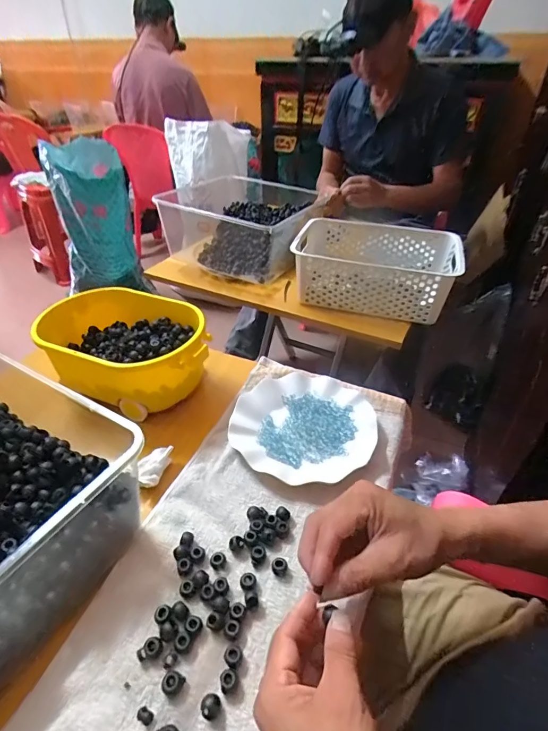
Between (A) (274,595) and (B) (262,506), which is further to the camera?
(B) (262,506)

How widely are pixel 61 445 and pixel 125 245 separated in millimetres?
1249

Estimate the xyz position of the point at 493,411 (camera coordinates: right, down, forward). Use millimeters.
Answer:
(666, 140, 1197)

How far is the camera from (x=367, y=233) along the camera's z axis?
2.809ft

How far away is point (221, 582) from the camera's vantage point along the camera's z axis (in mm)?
368

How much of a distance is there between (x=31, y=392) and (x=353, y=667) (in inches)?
45.46

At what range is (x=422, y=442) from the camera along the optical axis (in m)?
1.164

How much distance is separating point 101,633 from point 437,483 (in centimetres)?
80.4

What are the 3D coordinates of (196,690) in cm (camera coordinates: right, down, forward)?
(-6.2, 25.8, 31.2)

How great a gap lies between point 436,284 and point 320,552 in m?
0.529

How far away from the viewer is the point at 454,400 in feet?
4.064

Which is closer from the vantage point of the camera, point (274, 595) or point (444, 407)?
point (274, 595)

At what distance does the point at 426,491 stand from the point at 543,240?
734 mm

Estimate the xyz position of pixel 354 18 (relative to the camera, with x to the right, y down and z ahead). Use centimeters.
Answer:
(18.4, -78.9, 89.5)

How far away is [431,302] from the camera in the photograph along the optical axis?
70.9 centimetres

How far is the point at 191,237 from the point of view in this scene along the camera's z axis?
139.1cm

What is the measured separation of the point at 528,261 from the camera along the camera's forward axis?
1133 mm

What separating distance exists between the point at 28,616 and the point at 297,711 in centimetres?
21.9

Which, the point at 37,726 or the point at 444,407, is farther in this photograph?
the point at 444,407

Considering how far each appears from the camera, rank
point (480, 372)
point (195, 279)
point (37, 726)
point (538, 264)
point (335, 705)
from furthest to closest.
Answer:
point (480, 372) > point (538, 264) > point (195, 279) > point (37, 726) > point (335, 705)

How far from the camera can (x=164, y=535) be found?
16.20 inches

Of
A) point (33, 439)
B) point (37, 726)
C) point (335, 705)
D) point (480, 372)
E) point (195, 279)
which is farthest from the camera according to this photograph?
point (480, 372)

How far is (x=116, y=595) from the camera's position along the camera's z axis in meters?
0.373
